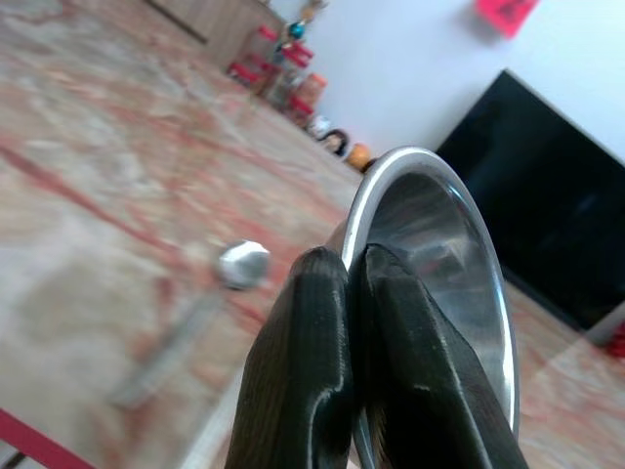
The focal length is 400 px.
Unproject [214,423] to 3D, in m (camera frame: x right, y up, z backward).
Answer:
(-0.056, -0.105, -0.218)

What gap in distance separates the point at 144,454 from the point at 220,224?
228 millimetres

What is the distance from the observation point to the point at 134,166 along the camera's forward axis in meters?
0.375

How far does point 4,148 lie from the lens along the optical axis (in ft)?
0.962

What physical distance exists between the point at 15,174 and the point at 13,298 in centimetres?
11.7

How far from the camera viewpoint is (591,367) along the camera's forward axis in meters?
0.769

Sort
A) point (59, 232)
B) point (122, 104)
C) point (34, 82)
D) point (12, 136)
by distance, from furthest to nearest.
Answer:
point (122, 104) > point (34, 82) > point (12, 136) > point (59, 232)

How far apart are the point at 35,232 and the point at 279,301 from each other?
0.243 m

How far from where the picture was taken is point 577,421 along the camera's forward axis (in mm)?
519

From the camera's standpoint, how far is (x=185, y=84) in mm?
663

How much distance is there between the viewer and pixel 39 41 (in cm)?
46.7

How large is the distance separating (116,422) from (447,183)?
0.188 meters

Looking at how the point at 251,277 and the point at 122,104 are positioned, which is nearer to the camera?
the point at 251,277

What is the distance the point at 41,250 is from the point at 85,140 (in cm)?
16.3

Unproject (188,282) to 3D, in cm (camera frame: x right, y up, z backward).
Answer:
(-9.4, -3.7, -29.3)

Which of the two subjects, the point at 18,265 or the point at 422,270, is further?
the point at 18,265

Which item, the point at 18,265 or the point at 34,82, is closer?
the point at 18,265

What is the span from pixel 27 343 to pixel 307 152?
64.3 cm

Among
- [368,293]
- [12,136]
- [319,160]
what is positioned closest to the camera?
[368,293]

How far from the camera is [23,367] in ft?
0.606

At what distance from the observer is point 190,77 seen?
717 millimetres

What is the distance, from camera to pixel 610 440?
53.4 centimetres

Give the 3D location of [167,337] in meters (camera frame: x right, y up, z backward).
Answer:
(-0.091, -0.065, -0.244)
